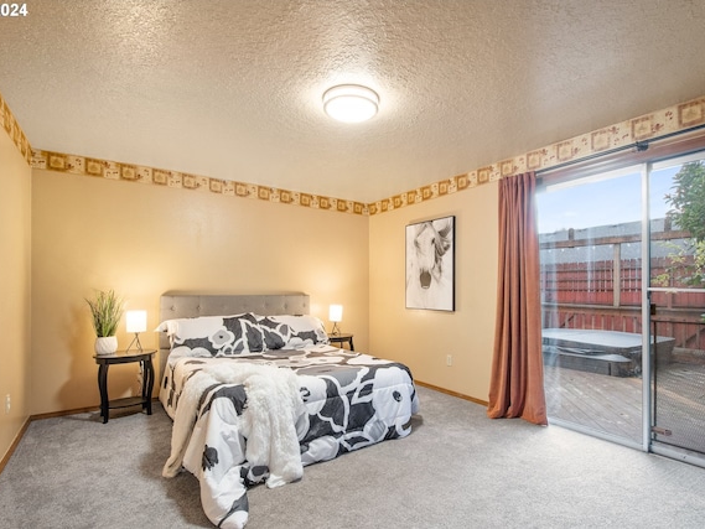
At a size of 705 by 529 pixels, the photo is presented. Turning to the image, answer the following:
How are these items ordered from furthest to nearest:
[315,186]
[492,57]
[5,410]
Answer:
[315,186]
[5,410]
[492,57]

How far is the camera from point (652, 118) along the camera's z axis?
8.95 feet

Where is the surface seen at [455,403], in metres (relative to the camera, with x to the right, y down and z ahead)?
(1.06, 1.42, 3.98)

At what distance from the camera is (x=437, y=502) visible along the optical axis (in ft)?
7.11

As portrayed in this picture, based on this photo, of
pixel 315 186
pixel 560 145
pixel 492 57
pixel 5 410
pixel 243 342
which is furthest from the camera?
pixel 315 186

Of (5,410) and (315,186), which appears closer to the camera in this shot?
(5,410)

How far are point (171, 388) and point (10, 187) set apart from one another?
6.36 ft

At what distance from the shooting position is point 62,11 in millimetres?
1829

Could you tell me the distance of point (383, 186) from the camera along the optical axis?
4793 mm

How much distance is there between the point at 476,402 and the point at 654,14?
3.39m

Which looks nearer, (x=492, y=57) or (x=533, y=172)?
(x=492, y=57)

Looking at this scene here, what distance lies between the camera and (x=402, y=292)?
16.6ft

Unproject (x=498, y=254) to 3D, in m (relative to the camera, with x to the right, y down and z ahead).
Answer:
(1.42, -0.10, 3.74)

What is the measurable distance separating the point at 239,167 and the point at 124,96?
5.09 feet

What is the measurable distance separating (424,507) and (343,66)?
249cm

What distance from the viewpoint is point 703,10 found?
170cm

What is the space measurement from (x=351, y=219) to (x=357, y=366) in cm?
278

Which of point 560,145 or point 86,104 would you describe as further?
point 560,145

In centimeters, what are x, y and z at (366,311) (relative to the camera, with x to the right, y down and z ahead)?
(20, 68, 562)

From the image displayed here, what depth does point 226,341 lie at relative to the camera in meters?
3.85

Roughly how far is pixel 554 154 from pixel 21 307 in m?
4.64

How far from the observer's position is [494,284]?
3.85 metres

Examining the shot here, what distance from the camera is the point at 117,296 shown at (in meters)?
3.97
